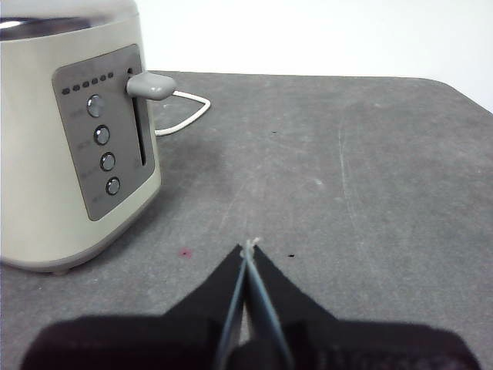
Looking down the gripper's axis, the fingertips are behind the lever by 13.5 centimeters.
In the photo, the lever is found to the left of the gripper.
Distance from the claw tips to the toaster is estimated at 14.8 centimeters.
